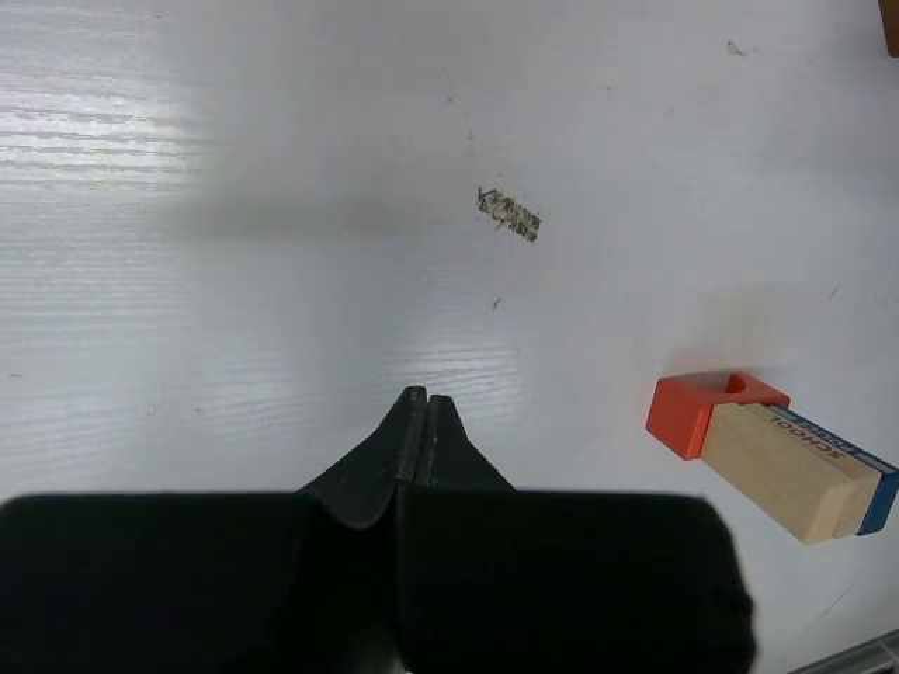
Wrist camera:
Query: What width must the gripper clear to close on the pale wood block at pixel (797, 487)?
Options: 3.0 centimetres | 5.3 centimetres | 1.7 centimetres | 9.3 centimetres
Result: 3.0 centimetres
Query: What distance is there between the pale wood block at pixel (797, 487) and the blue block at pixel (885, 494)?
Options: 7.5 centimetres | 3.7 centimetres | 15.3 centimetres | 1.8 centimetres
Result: 3.7 centimetres
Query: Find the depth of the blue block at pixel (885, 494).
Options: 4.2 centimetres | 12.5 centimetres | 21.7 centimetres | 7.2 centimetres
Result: 21.7 centimetres
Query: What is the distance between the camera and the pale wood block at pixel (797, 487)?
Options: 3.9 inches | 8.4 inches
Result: 8.4 inches
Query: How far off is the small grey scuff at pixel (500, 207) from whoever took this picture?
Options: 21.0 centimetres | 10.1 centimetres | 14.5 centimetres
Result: 21.0 centimetres
